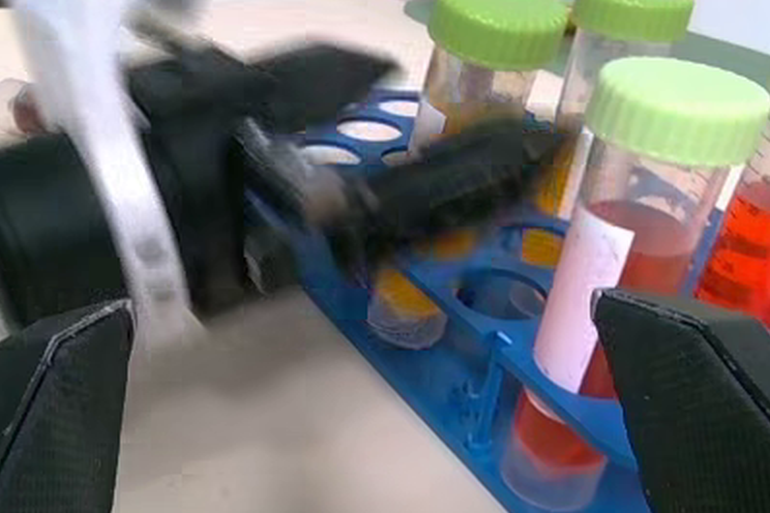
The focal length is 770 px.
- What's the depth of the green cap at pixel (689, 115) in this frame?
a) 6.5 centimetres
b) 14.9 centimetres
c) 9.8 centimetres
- b) 14.9 centimetres
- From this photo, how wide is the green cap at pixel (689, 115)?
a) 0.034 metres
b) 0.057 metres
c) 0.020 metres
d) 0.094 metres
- a) 0.034 metres
